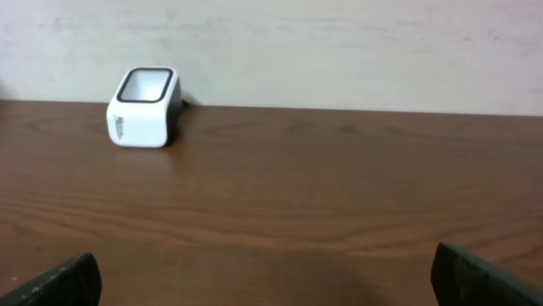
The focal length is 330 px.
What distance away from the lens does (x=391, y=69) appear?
56.6 centimetres

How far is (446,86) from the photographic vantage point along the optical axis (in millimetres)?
575

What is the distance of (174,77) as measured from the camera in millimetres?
504

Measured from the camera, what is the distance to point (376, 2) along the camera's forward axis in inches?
20.29

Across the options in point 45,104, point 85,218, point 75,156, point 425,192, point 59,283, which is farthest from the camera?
point 45,104

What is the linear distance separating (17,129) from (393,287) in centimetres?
60.0

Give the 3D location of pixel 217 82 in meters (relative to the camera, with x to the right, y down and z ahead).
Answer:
(-0.098, -0.128, 0.596)

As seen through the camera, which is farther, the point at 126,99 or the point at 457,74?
the point at 457,74

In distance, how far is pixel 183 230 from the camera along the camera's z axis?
336 mm

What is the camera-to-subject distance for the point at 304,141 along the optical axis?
503 mm

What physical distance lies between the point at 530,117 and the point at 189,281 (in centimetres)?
62.8

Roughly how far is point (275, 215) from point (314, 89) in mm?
304

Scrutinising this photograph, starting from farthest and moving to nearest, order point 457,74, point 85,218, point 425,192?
point 457,74
point 425,192
point 85,218

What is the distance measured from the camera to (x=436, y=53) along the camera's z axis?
1.800ft

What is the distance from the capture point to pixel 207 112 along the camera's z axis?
1.932ft

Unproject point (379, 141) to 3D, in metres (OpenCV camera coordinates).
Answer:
(0.162, -0.018, 0.505)

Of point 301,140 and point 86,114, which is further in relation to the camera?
point 86,114

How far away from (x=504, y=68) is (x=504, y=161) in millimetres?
188

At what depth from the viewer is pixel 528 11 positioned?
51.0 centimetres

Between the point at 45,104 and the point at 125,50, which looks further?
the point at 45,104

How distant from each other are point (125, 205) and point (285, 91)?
1.124 feet

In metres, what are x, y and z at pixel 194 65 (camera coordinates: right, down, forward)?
(-0.138, -0.154, 0.583)

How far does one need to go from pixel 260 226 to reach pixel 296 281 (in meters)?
0.075
